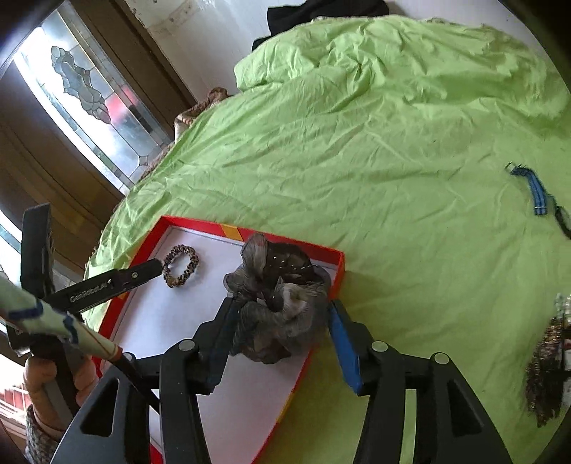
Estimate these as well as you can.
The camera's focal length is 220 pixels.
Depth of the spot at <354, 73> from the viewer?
30.2 cm
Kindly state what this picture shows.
The picture shows a black gripper positioned over a red-edged container with a dark, gathered fabric item inside, set upon a light green cloth.
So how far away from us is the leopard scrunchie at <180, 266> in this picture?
24.8 cm
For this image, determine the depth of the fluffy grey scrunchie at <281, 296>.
11.7 cm
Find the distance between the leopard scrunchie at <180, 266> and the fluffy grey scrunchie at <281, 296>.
18.1 cm
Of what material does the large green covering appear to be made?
Woven fabric.
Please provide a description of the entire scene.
A red-edged container with a pale interior rests on a wrinkled light green cloth, holding a dark, sheer, gathered fabric item and a small brown ring-shaped item. Black gripper fingers extend from the bottom of the view, and a hand grasps a black device at the left. Further small items lie on the cloth at the right, and a patterned glass panel is visible at the upper left.
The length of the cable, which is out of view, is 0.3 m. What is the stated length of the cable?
The stated length of the cable is 0.3 m.
